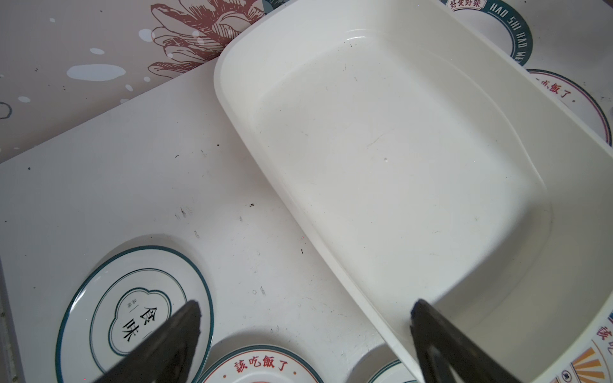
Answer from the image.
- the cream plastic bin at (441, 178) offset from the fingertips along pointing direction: 22.8 cm
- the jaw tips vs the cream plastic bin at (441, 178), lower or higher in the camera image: lower
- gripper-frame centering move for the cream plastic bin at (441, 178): 20.7 cm right and 4.6 cm down
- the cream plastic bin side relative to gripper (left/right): right
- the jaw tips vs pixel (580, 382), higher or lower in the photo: higher
